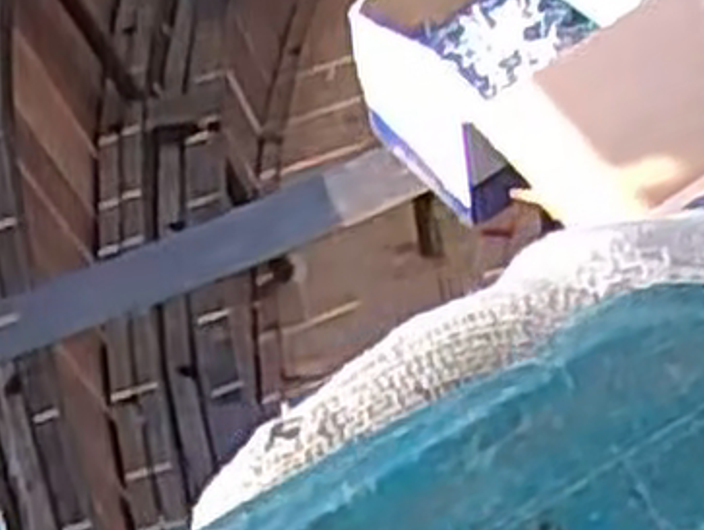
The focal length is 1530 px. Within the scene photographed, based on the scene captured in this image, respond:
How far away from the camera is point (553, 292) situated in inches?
11.52

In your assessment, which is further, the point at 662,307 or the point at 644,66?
the point at 644,66

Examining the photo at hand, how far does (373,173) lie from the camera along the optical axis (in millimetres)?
720

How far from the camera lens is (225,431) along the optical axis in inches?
52.00

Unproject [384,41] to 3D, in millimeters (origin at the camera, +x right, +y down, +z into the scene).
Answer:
(15, -99, 681)

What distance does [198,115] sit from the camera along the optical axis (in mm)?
1514

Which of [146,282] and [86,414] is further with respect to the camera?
[86,414]

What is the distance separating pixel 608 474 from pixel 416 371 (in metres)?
0.06

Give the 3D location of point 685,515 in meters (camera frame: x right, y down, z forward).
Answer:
(0.051, 0.039, 0.233)

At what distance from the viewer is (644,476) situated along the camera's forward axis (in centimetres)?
23.5

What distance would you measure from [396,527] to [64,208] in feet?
3.68

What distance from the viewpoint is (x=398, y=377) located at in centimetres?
28.4

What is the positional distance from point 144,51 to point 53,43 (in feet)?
0.37

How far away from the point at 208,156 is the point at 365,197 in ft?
2.65

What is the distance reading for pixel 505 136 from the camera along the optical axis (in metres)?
0.63

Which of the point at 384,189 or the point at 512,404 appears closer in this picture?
the point at 512,404

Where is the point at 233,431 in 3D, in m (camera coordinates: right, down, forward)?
(-0.101, 0.143, 1.322)

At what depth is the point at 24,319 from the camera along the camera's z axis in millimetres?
682

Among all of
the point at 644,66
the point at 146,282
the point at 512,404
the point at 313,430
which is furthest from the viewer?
the point at 146,282

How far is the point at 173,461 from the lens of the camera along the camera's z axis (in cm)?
127.1

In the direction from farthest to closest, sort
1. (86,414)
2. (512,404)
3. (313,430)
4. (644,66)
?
(86,414) → (644,66) → (313,430) → (512,404)

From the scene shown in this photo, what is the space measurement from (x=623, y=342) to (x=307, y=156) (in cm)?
164.0

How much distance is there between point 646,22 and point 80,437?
0.75 meters
